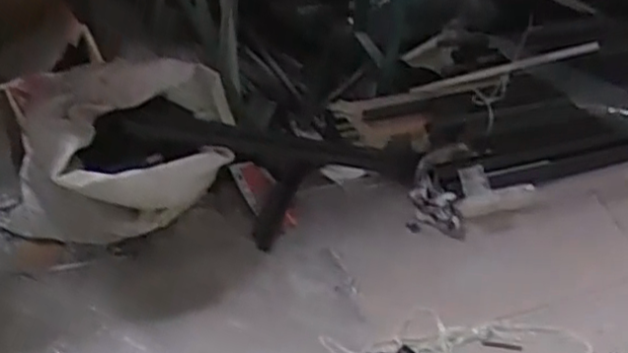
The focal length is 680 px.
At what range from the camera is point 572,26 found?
7.465 feet

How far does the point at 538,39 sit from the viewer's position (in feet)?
7.178

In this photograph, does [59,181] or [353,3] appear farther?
[353,3]

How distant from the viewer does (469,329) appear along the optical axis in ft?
5.229

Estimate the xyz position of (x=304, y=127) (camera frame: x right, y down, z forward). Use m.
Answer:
(-0.027, -0.143, 1.993)

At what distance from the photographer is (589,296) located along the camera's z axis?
5.475 feet

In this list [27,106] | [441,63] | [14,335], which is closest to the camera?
[14,335]

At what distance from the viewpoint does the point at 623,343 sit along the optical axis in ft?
5.168

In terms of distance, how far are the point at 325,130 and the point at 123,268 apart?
26.43 inches

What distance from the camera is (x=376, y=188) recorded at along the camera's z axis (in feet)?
6.214

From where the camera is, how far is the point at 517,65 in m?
2.125

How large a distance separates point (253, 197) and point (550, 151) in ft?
2.824

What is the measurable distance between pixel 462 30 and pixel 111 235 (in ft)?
4.337

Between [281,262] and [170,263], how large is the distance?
276 mm

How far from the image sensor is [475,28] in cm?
225.6

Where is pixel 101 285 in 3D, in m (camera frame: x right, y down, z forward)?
(-0.534, 0.274, 1.713)

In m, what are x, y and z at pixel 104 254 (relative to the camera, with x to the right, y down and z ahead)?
(-0.523, 0.196, 1.699)

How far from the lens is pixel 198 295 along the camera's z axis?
5.562ft

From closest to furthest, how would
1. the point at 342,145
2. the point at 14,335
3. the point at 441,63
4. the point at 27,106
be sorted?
the point at 14,335
the point at 27,106
the point at 342,145
the point at 441,63

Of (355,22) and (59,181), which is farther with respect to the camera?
(355,22)

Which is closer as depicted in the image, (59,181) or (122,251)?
(59,181)

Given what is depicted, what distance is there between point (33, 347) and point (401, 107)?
1.146m

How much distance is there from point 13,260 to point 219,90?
0.676 metres
